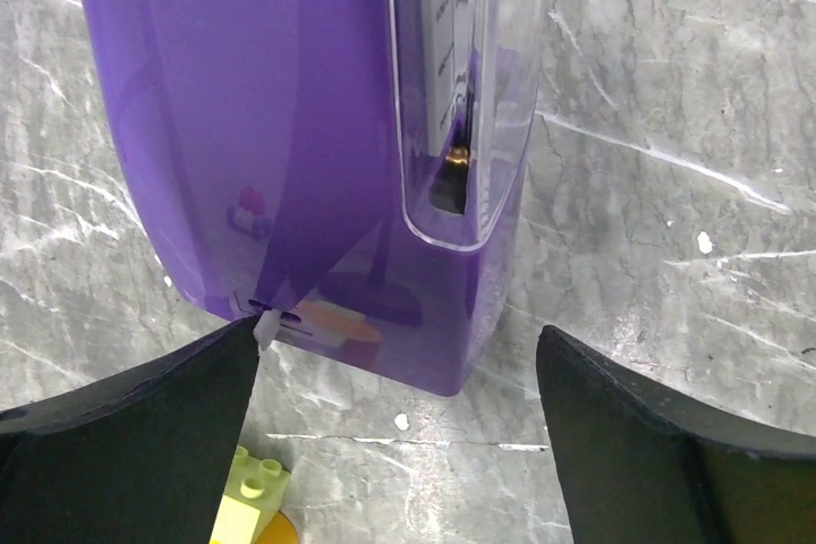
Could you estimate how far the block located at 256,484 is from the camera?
0.194 metres
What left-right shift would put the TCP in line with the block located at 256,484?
Left by 0.058 metres
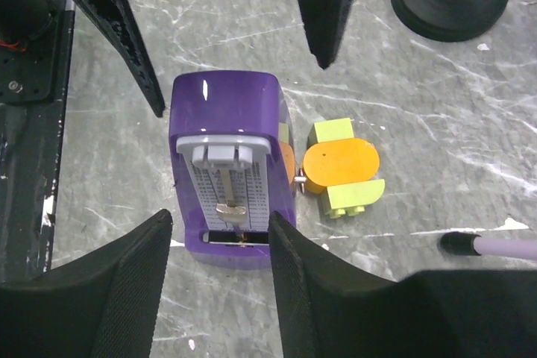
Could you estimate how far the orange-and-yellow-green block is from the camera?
0.272 metres
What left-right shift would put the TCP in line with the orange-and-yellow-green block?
Right by 0.099 metres
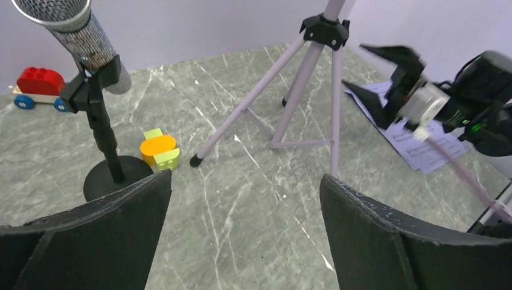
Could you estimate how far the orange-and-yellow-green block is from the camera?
0.469 metres
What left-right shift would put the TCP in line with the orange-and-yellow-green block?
Left by 0.169 metres
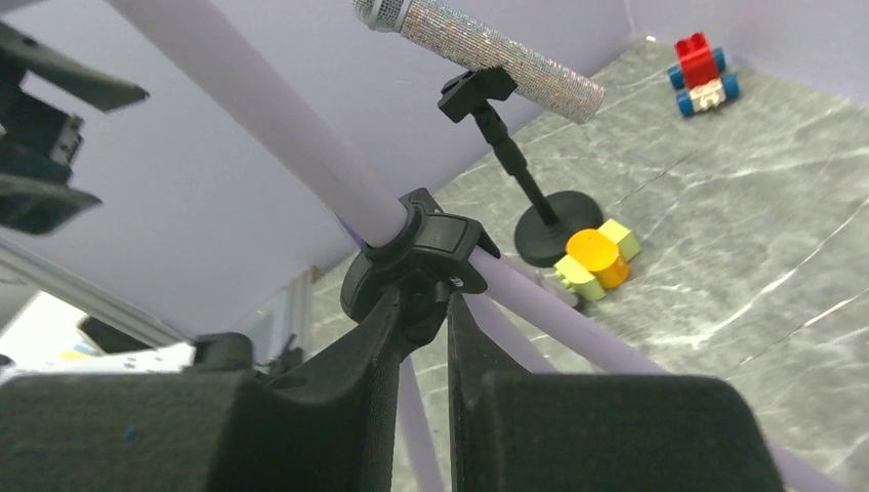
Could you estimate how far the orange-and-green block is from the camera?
0.435 metres
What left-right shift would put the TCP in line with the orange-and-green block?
Right by 0.152 metres
